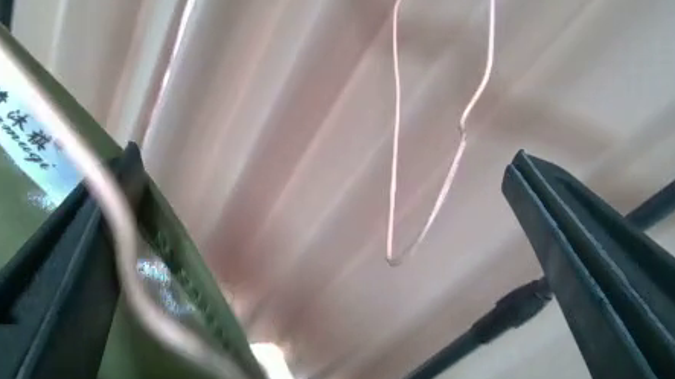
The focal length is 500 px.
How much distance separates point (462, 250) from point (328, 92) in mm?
358

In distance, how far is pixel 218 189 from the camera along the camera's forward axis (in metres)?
0.963

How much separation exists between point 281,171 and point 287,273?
0.888ft

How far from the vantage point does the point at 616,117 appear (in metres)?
0.666

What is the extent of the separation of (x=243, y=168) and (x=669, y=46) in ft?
2.139

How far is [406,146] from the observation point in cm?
78.2

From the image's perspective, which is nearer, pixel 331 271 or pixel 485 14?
pixel 485 14

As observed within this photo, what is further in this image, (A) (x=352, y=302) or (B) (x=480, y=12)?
(A) (x=352, y=302)

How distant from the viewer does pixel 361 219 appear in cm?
89.5

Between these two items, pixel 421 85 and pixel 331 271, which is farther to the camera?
pixel 331 271

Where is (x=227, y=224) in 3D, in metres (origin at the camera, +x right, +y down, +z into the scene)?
(-0.232, 0.074, 1.016)

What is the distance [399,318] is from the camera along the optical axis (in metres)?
1.024

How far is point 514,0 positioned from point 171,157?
0.656 m

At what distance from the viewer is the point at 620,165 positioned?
2.319ft

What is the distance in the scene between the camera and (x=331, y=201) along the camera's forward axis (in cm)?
89.5

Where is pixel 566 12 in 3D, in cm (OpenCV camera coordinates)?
(27.0, -21.0, 60.9)

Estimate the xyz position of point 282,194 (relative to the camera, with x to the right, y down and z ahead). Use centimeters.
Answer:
(-10.5, 0.9, 91.7)

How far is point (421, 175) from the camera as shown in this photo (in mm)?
801

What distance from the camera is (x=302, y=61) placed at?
0.741 m

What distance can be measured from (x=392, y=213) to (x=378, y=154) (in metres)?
0.120

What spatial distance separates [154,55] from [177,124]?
130 mm
